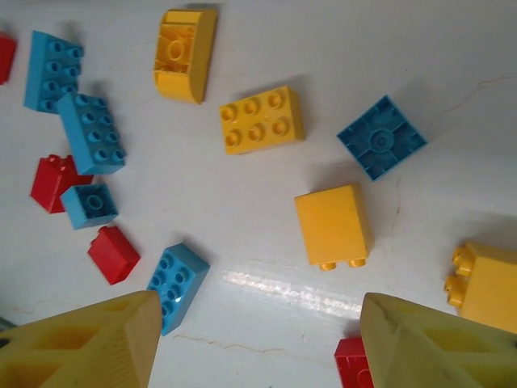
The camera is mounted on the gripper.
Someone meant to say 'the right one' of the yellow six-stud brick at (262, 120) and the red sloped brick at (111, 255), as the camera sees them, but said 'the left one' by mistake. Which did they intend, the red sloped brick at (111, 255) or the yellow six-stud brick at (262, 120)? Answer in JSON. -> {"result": "the yellow six-stud brick"}
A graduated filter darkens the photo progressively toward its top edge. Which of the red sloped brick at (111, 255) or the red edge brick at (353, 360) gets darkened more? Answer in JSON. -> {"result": "the red sloped brick"}
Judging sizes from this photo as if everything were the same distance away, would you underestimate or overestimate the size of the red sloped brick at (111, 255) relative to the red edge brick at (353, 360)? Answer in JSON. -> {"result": "underestimate"}
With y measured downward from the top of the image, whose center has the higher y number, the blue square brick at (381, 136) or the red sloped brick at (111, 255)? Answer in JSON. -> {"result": "the red sloped brick"}
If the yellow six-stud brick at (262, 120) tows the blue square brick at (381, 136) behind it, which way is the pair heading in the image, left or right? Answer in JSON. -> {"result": "left"}
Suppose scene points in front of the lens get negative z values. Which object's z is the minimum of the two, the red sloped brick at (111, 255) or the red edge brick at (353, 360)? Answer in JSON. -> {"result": "the red sloped brick"}
